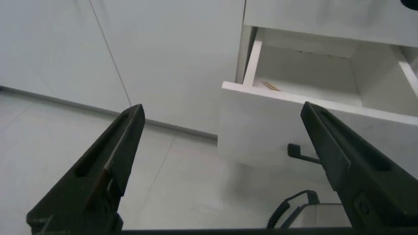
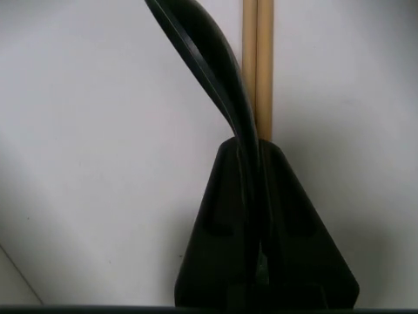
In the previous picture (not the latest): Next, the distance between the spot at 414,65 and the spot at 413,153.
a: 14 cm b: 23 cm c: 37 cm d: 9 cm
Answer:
b: 23 cm
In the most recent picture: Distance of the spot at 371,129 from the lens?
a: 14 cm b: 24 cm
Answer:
a: 14 cm
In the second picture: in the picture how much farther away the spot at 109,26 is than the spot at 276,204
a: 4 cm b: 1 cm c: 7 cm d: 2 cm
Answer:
c: 7 cm
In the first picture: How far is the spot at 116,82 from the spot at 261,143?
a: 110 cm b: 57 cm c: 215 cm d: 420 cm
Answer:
b: 57 cm
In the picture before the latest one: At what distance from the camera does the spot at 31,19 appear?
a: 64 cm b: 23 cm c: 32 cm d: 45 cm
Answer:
a: 64 cm
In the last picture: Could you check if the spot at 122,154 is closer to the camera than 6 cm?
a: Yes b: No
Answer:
b: No
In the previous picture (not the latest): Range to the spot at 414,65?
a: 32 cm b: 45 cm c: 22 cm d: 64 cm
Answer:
b: 45 cm
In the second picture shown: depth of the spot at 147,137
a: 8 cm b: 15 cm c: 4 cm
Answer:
b: 15 cm
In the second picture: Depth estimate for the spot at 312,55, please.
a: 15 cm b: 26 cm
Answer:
a: 15 cm
